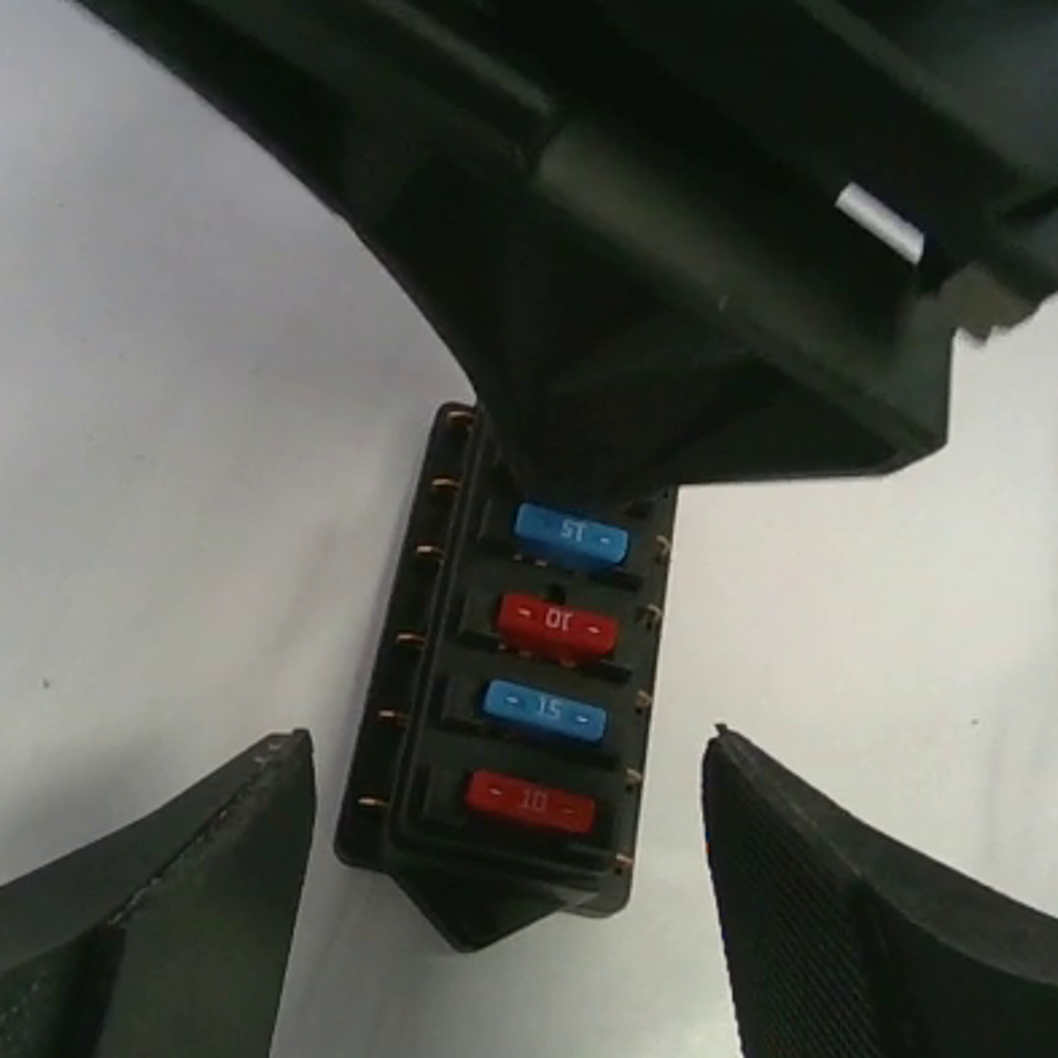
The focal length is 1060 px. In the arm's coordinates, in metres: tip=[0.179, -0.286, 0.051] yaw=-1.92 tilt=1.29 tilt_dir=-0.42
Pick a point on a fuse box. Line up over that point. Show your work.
Fuse box: pixel (413, 736)
Going straight down, the gripper lands at: (439, 777)
Error right in the picture ≈ -0.004 m
Error up in the picture ≈ 0.007 m
Picture right, in the arm's axes = (cos(yaw), sin(yaw)) = (cos(-1.92), sin(-1.92)) = (-0.342, -0.940)
Picture up, in the arm's axes = (-sin(yaw), cos(yaw)) = (0.940, -0.342)
Move = error right * picture right + error up * picture up = -0.004 * (-0.342, -0.940) + 0.007 * (0.940, -0.342) = (0.008, 0.001) m
Target = tip + move = (0.179, -0.286) + (0.008, 0.001) = (0.187, -0.285) m
Distance to move = sqrt(0.008^2 + 0.001^2) = 0.008 m
Lined up to begin with (within 0.02 m)? 0.008 < 0.02, so yes
